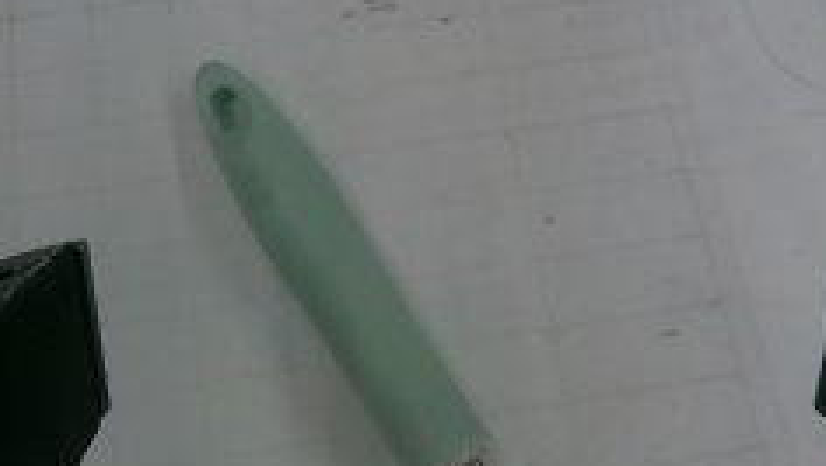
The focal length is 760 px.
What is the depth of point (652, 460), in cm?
19.6
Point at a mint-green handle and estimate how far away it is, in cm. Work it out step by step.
Position in the image: (292, 204)
Edges: (207, 69), (454, 464)
Apparent span = sqrt((454 - 207)**2 + (464 - 69)**2) = 466 px
Real span ~ 12.1 cm
Distance from the camera = focal length * real span / apparent span = 760 * 12.1 / 466 = 19.7 cm
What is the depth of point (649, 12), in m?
0.233
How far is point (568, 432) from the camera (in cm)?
19.8
